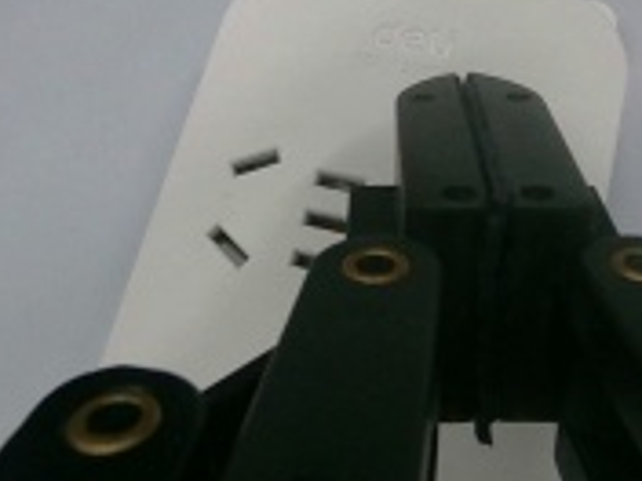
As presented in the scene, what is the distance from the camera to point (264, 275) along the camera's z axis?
12.4 centimetres

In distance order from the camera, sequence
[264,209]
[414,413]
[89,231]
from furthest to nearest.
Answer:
[89,231] → [264,209] → [414,413]

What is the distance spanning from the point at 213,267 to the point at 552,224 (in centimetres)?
6.2

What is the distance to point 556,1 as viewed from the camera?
0.406 feet

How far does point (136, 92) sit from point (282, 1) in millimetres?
52

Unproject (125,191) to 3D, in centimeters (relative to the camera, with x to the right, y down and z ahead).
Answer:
(-4.0, -1.1, 17.0)

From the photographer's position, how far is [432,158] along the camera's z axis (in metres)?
0.090

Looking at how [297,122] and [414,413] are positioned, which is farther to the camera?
[297,122]

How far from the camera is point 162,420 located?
65mm

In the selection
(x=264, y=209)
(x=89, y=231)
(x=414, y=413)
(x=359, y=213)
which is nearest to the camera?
(x=414, y=413)

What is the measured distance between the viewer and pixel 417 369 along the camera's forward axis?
0.208ft

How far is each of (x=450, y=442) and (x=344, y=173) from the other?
44mm

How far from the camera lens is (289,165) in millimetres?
128

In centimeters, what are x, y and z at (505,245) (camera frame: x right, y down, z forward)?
(1.9, 0.1, 8.1)

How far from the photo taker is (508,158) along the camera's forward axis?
0.286ft

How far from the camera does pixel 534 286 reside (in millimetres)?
81

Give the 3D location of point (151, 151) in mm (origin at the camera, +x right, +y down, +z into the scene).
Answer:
(-35, -19, 171)

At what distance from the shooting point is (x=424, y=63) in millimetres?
127

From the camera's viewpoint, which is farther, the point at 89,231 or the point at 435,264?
the point at 89,231
